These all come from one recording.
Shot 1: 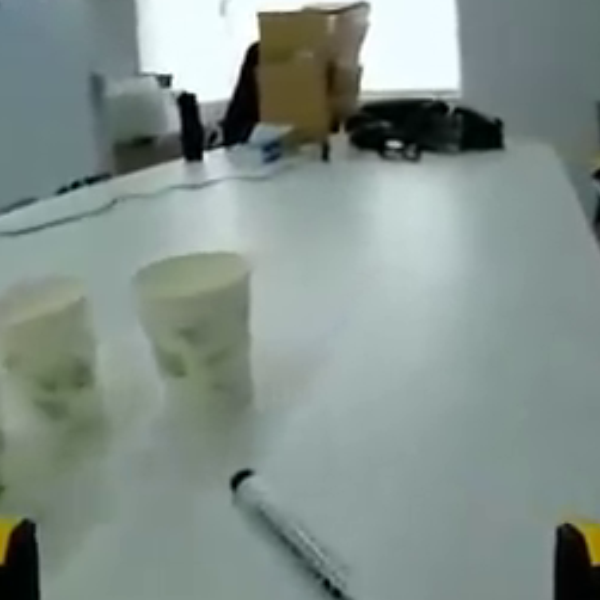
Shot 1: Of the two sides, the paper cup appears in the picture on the left.
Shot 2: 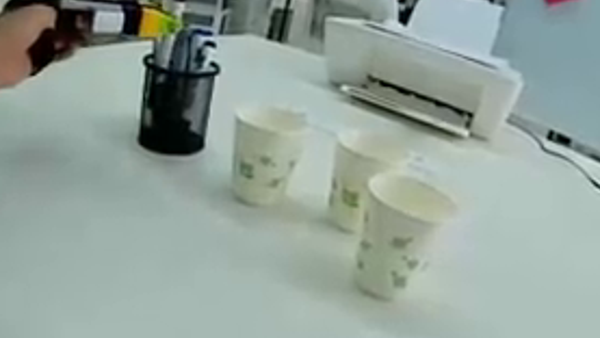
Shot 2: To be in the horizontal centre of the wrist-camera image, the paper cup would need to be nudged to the left.
